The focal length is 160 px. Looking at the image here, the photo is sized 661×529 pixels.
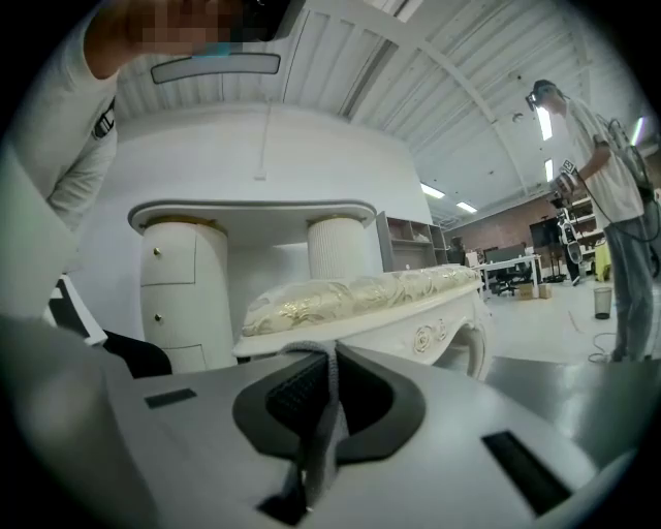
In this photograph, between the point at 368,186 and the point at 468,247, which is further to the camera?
the point at 468,247

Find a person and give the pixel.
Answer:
(608, 186)

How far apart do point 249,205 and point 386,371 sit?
614mm

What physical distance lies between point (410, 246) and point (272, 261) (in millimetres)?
1280

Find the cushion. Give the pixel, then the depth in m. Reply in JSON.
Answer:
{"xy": [360, 288], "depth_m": 0.122}

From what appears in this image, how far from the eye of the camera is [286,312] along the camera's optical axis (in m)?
0.097

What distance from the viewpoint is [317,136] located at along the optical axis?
4.363ft

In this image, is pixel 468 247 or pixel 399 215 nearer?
pixel 399 215

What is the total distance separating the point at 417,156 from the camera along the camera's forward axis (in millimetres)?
2313

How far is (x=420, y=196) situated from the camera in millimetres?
1766

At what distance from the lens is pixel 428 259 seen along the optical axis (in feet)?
4.949

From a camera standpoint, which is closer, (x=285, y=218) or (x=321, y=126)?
(x=285, y=218)

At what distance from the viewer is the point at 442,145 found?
6.427ft

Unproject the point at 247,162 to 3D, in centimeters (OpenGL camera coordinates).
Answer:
(-69.4, 85.7, -103.3)

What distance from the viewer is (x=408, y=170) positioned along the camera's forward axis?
5.873 ft

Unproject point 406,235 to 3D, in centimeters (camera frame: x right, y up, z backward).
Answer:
(71.7, 32.2, -142.1)

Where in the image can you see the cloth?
(325, 434)

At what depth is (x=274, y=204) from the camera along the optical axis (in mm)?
533

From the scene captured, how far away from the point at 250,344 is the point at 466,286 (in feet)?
0.882

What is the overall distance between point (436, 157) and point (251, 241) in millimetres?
3438
